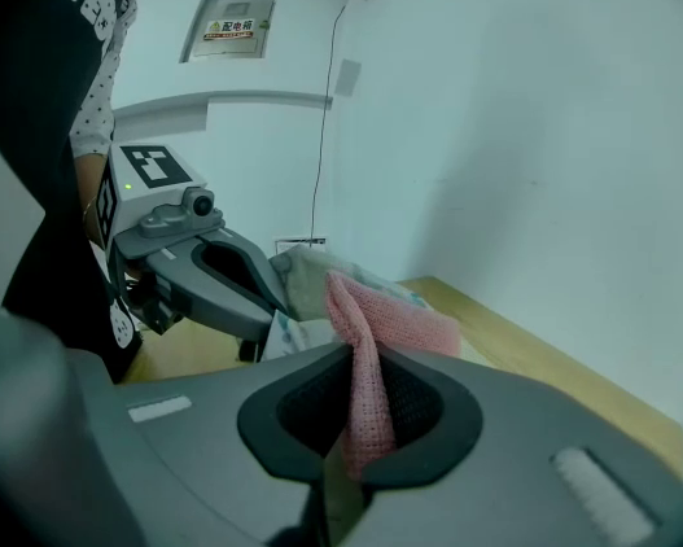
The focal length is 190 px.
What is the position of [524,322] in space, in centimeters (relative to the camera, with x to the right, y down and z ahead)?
(32.5, 10.0, 26.6)

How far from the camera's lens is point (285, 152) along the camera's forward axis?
904 millimetres

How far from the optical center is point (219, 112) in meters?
0.73

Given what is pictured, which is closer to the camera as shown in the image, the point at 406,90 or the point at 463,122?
the point at 463,122

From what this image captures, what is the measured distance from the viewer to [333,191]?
3.383 ft

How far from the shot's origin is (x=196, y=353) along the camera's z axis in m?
0.25

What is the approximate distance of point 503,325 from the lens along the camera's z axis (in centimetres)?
28.5

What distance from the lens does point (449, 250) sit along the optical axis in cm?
42.5

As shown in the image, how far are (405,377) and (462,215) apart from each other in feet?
1.35

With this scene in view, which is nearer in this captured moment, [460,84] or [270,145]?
[460,84]

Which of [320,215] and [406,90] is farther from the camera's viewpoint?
[320,215]

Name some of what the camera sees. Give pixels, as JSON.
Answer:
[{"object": "pink cloth", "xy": [368, 373]}, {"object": "umbrella", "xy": [316, 276]}]

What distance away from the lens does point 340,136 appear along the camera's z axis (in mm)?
904

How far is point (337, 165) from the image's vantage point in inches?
37.78

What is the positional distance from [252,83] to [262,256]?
1.11m

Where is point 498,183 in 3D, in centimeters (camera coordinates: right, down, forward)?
(29.0, -16.2, 27.0)

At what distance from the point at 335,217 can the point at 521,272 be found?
0.95 m

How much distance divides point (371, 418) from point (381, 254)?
680mm
